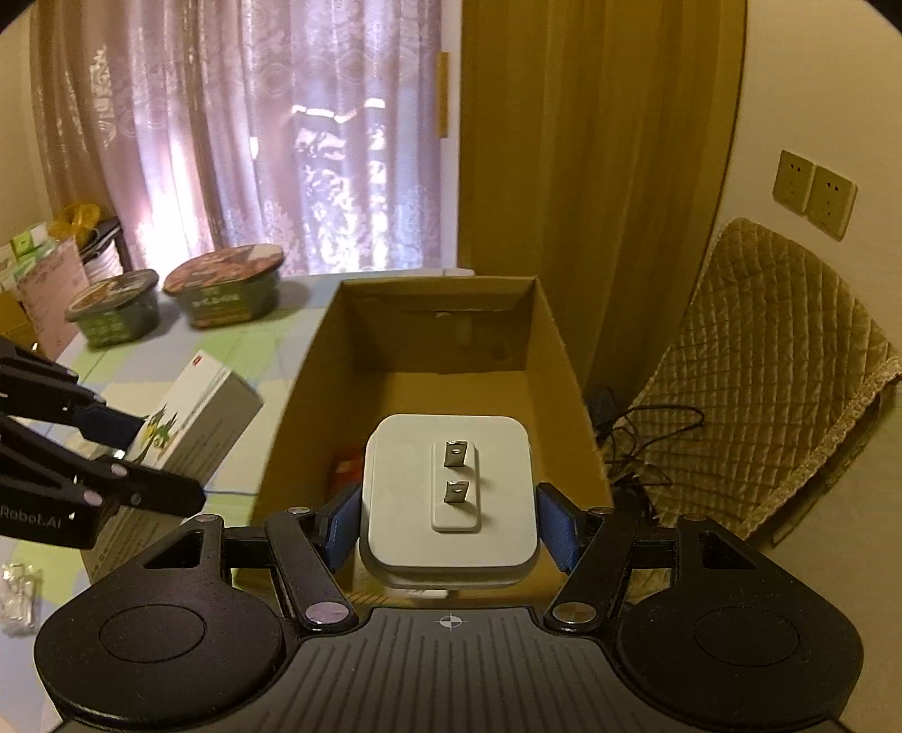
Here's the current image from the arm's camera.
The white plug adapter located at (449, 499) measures 5 centimetres across.
